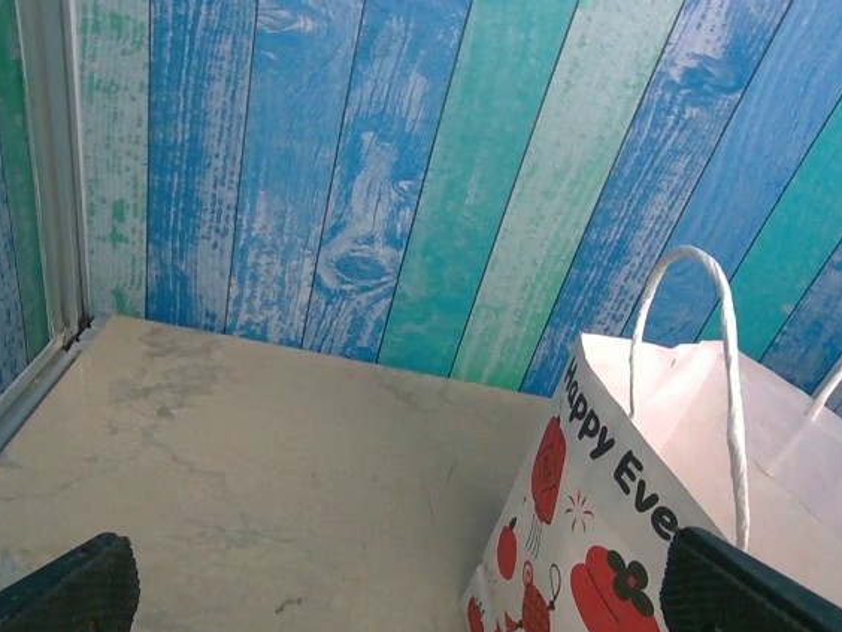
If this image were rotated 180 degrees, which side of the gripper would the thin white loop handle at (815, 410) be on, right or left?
left
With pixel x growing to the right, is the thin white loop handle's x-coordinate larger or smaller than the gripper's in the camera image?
larger
